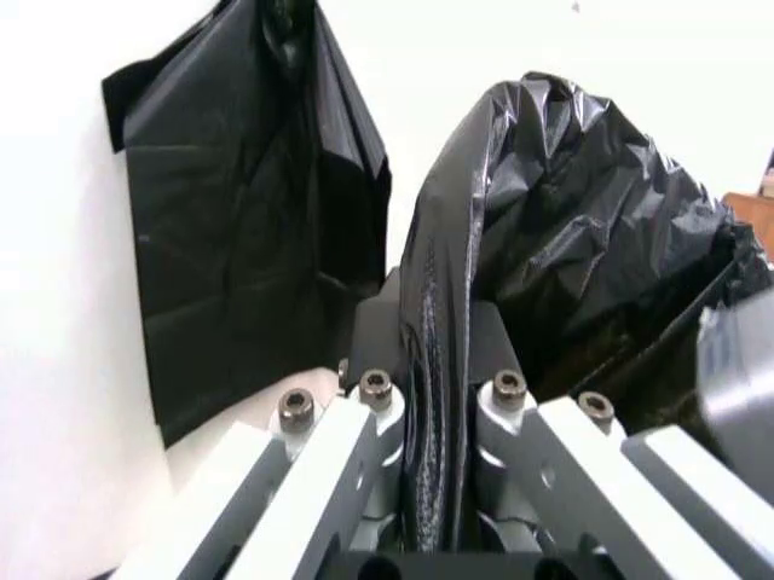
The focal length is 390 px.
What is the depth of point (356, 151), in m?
0.40
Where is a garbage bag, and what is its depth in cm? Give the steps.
Location: (256, 160)
Opposite edges: (134, 232), (388, 191)
Size in the image = sqrt((388 - 134)^2 + (232 - 191)^2) = 257 px
Physical size: about 24.9 cm
Depth = focal length * physical size / size in the image = 390 * 24.9 / 257 = 37.8 cm
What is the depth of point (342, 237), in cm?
47.6
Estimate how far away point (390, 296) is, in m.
0.12
